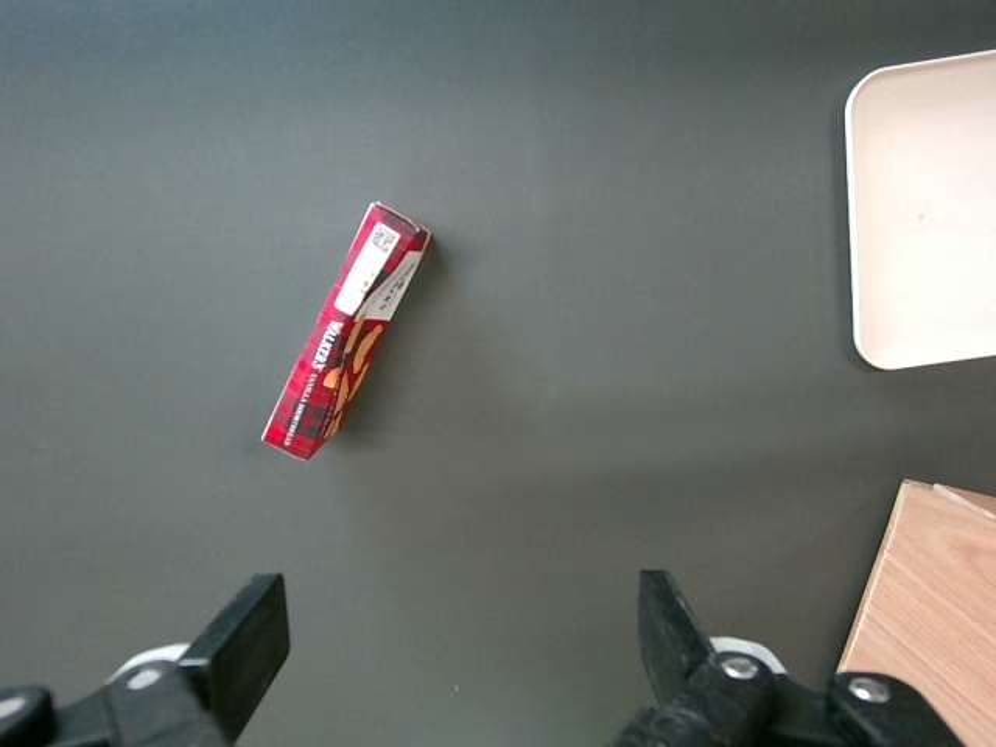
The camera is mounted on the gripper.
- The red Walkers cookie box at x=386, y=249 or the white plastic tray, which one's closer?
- The red Walkers cookie box is nearer.
